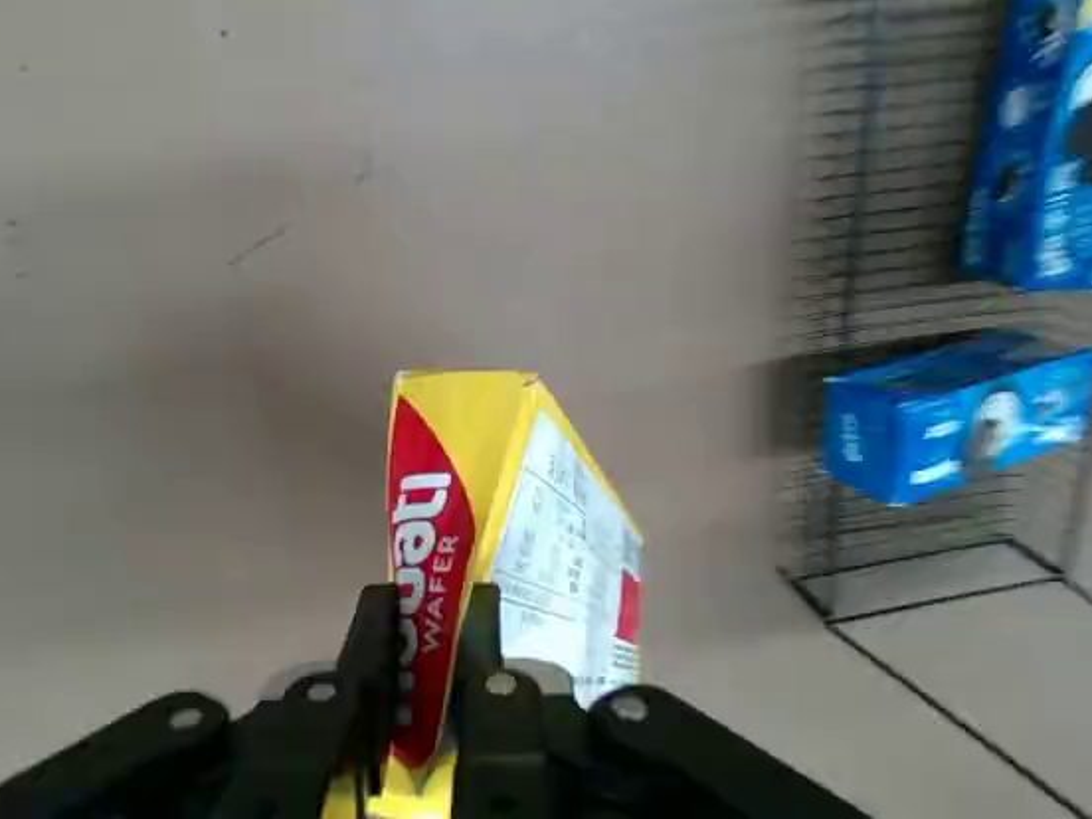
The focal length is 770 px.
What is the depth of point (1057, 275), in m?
0.437
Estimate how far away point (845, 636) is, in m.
0.584
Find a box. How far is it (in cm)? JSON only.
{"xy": [930, 422], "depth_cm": 41.1}
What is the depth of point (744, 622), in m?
0.568
